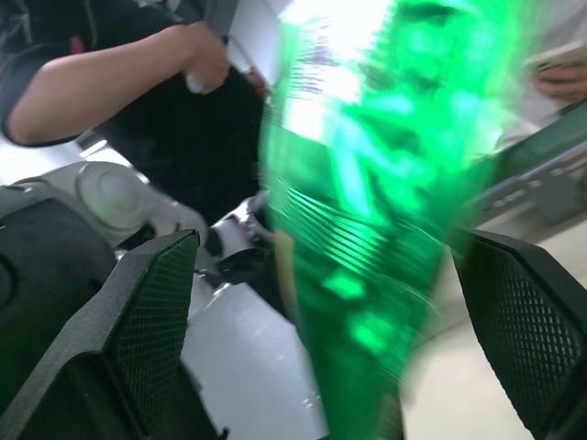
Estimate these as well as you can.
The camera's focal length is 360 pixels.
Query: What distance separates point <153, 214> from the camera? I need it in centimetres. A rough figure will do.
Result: It's roughly 36 centimetres from the lens.
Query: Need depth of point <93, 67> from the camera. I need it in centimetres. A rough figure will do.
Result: The depth is 57 centimetres.
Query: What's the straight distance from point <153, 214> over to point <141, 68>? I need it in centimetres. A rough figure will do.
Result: I'd say 36 centimetres.
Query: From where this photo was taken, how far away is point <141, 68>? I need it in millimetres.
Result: The depth is 604 millimetres.
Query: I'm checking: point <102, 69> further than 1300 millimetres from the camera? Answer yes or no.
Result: no
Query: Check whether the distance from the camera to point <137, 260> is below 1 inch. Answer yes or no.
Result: no
